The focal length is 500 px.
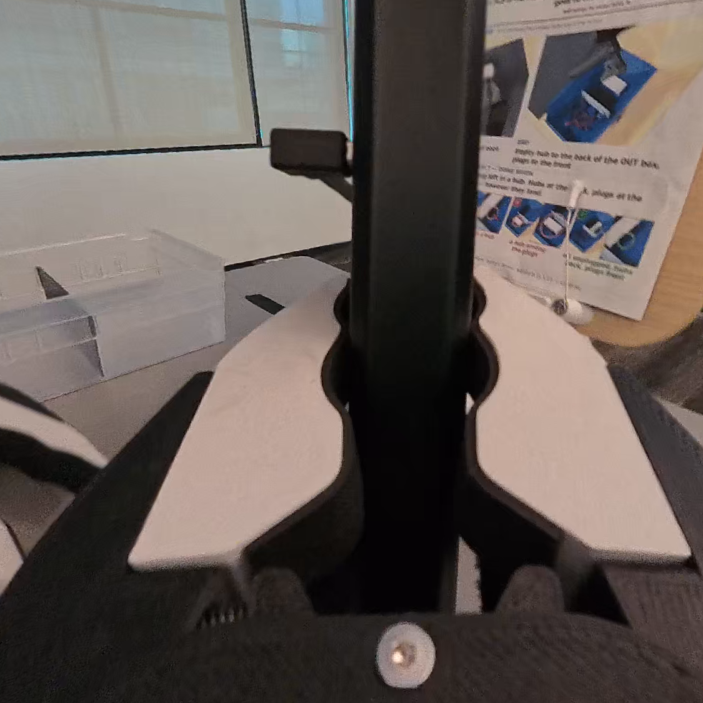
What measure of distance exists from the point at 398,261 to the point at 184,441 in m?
0.046

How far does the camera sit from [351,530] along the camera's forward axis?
0.082 m

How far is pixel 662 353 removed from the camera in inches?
80.06

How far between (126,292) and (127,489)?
49.4 centimetres

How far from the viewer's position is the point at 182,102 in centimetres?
284.2

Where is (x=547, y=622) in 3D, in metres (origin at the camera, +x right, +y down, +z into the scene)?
(0.021, 0.028, 0.053)

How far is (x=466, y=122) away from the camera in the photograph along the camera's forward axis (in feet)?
0.274

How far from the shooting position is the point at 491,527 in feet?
0.235

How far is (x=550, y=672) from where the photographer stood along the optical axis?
50 mm

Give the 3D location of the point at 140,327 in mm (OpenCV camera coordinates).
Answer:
(-213, -29, 555)

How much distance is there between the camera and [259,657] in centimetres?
5.5

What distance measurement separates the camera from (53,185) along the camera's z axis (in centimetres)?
260.5

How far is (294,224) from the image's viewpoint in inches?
134.72

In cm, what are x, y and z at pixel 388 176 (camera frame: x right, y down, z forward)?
(0.7, -3.2, 8.7)
